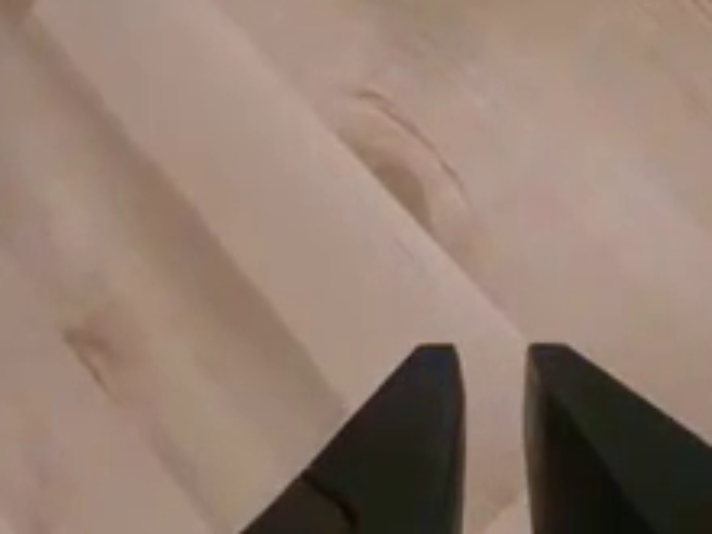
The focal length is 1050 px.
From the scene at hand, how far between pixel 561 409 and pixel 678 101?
0.16m

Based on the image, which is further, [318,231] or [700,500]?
[318,231]

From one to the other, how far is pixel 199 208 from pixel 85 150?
0.04m

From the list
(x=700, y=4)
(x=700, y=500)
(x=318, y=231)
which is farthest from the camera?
(x=318, y=231)

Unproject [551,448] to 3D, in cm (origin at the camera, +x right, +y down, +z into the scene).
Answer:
(1.7, 1.6, 9.3)

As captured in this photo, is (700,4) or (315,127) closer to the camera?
(700,4)

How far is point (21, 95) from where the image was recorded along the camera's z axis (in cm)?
29.8

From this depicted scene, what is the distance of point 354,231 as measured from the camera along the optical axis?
26.0 cm

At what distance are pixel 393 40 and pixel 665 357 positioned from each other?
101mm

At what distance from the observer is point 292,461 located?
262 mm

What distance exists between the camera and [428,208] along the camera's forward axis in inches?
9.99

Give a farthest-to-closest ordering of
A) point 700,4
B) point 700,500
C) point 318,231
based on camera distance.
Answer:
point 318,231 → point 700,4 → point 700,500

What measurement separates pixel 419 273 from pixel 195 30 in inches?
3.55

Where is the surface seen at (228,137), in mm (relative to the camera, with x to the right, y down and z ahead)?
(-33, -34, 274)

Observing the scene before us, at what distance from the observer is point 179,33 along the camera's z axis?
28.1cm

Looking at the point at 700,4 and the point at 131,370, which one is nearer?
the point at 700,4

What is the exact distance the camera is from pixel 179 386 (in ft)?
0.90

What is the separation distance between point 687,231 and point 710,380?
0.109ft

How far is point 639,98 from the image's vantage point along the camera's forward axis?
0.24 metres

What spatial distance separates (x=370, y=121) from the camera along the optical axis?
261 mm

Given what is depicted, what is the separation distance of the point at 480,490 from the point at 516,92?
9.3 centimetres

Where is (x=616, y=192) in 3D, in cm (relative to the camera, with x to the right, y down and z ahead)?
(6.0, -1.7, 23.8)

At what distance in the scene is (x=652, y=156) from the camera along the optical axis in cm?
23.6
